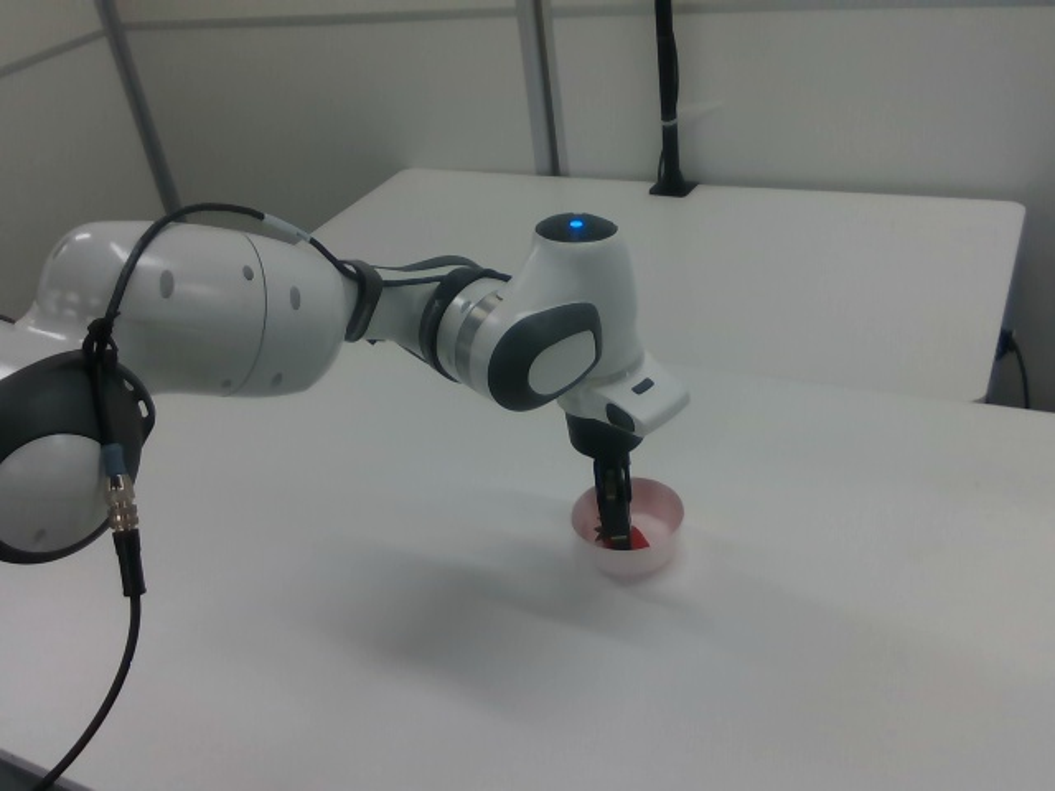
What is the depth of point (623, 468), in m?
0.971
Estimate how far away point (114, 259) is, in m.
0.574
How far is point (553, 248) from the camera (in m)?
0.811
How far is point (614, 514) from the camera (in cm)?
94.5
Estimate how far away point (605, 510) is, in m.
0.940
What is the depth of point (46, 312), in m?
0.581
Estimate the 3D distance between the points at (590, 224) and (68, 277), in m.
0.412
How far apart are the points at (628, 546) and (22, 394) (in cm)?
63.0
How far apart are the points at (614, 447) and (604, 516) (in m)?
0.068
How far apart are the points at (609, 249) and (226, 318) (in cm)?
33.4
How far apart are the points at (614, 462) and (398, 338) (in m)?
0.237
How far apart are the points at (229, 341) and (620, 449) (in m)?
0.429
